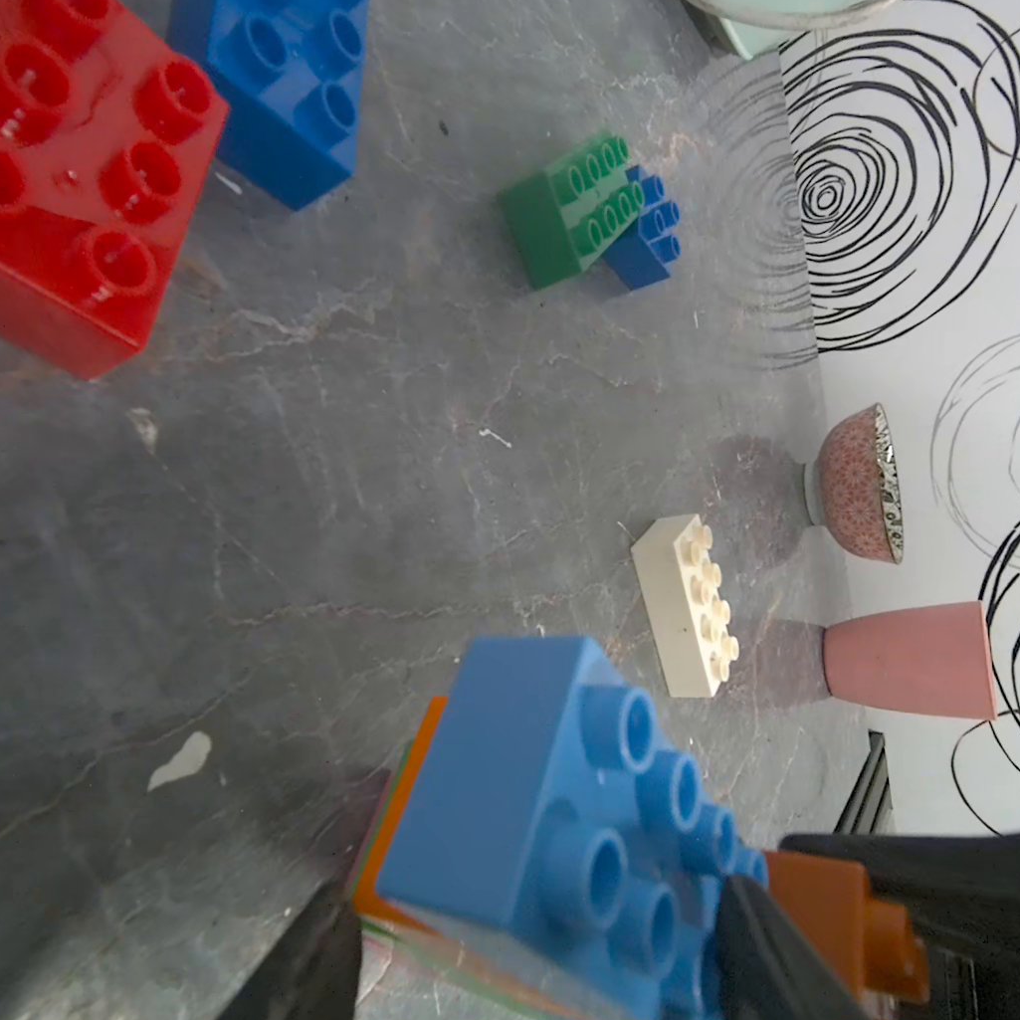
Question: What's the spatial distance between the patterned bowl seen at (860,485) and the light blue two-by-four brick seen at (544,805)? No need to be exact.
Answer: about 0.48 m

Question: What would a ruler say the patterned bowl is, lengthwise? No need to be exact.
Answer: about 0.10 m

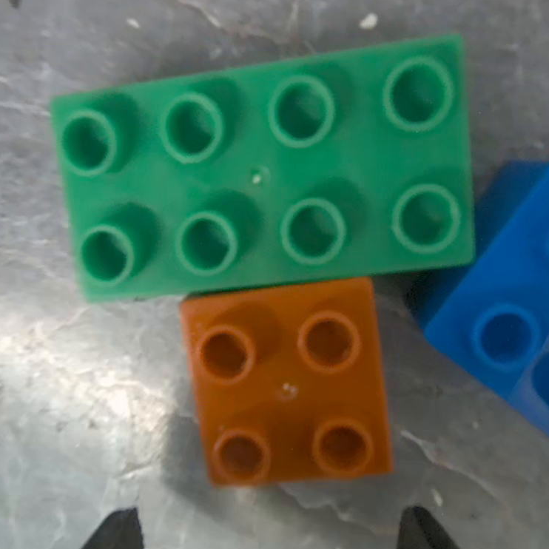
Question: What's the spatial distance between the orange two-by-two brick seen at (290,379) and the green two-by-four brick seen at (268,169)? No need to be exact.
Answer: about 0.03 m

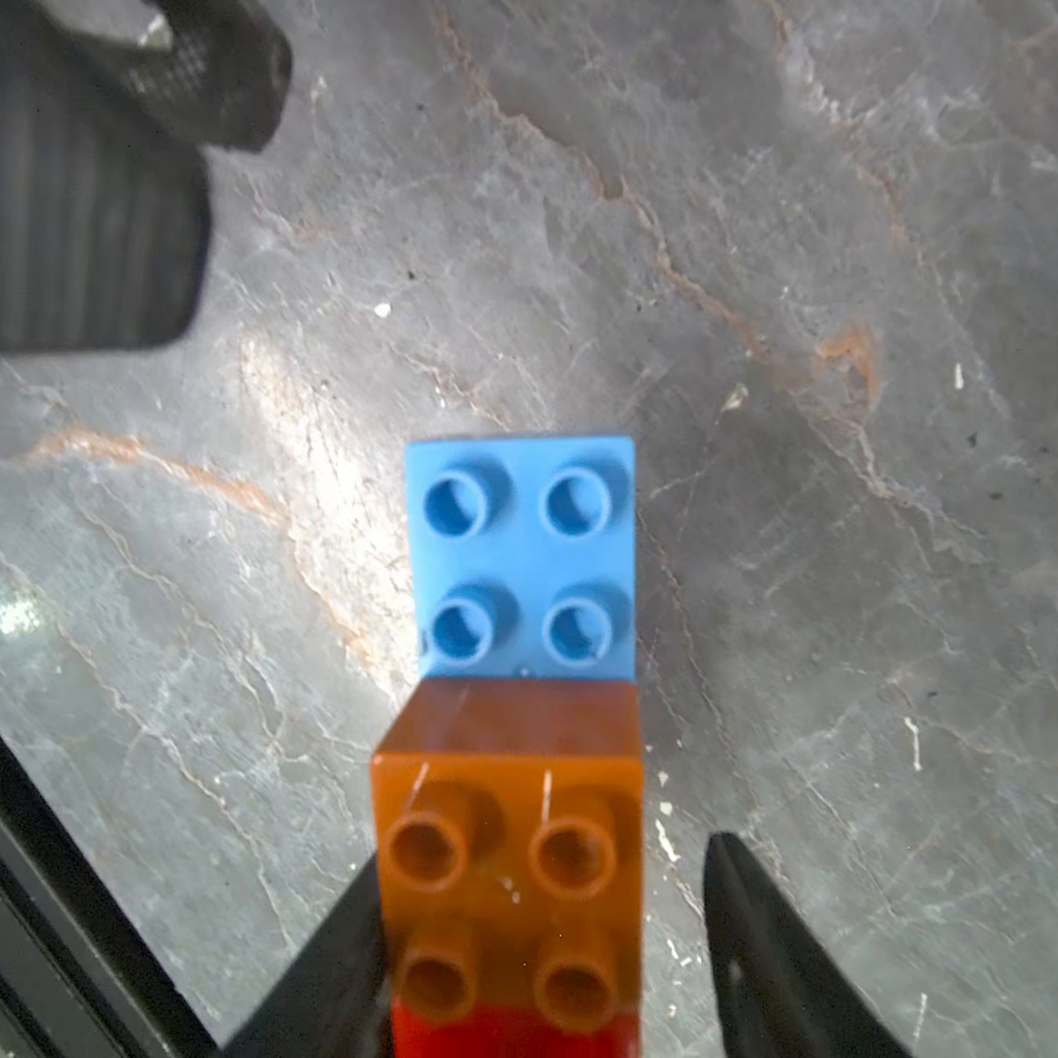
Question: What's the spatial distance between the orange brick seen at (507,823) and the blue brick seen at (520,559)? No need to be exact.
Answer: about 0.03 m

